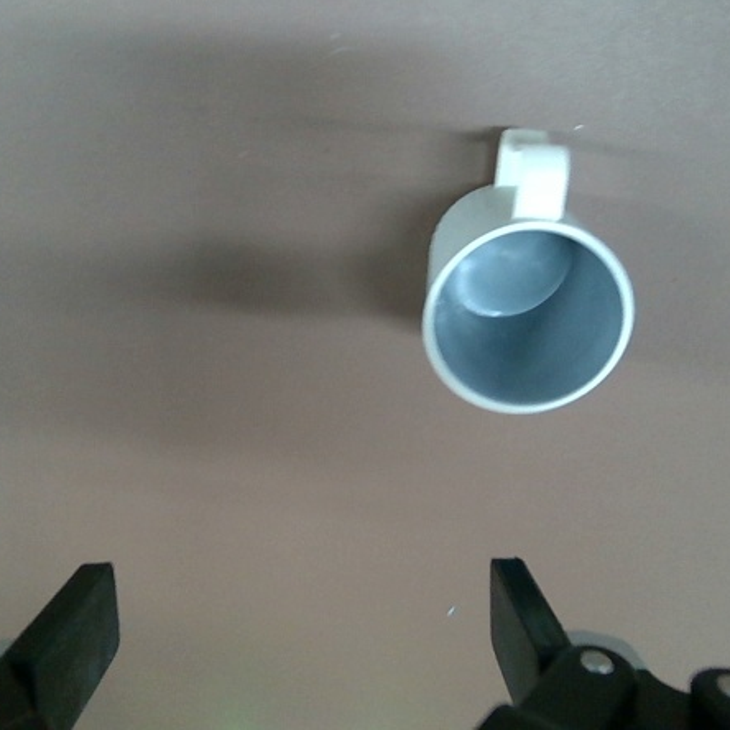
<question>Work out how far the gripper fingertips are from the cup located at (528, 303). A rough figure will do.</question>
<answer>23 cm in a straight line.</answer>
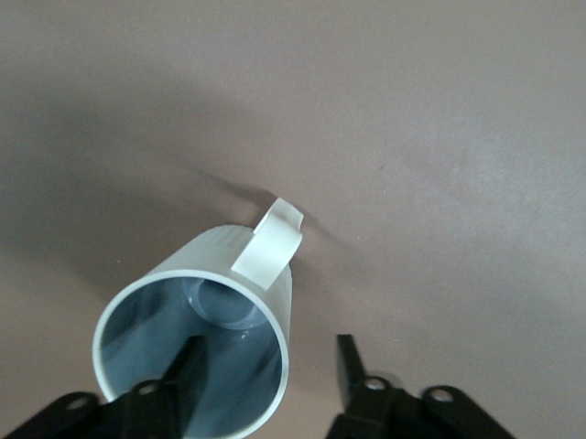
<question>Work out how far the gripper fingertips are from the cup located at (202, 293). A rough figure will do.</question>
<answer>8 cm in a straight line.</answer>
